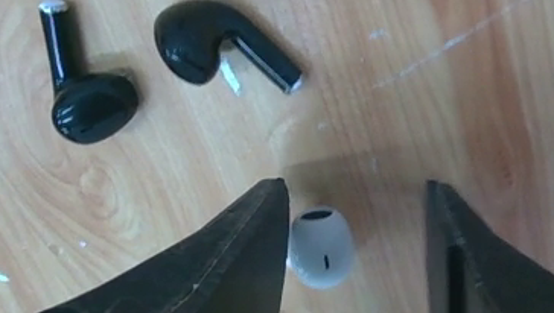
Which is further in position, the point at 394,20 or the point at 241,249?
the point at 394,20

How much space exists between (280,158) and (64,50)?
53 millimetres

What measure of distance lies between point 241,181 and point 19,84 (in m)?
0.058

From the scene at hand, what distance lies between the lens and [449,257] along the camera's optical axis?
9.6 cm

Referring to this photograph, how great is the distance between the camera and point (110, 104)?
15.2 cm

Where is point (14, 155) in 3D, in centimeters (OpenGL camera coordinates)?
(-6.5, 0.1, -17.7)

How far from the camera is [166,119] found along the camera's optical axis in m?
0.158

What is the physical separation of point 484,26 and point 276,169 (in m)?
0.059

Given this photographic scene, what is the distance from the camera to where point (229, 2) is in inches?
5.49

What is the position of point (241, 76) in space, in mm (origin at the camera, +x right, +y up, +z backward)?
(-7, 18, -147)

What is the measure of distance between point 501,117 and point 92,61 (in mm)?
93

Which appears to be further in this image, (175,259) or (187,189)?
(187,189)

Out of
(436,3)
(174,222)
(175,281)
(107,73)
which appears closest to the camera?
(175,281)

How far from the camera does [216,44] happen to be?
0.135 metres

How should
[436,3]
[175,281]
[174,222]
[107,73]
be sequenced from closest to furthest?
[175,281]
[436,3]
[107,73]
[174,222]

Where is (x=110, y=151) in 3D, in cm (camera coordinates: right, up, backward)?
(-4.0, 0.2, -16.8)

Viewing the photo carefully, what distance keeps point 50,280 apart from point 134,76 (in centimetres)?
7.3

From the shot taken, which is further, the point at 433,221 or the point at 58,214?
the point at 58,214

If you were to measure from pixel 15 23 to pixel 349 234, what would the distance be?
0.091m

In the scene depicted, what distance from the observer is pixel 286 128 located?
0.151m

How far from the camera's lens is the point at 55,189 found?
0.178m

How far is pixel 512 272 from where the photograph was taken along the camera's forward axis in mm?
86

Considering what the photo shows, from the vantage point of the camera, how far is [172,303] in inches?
3.25
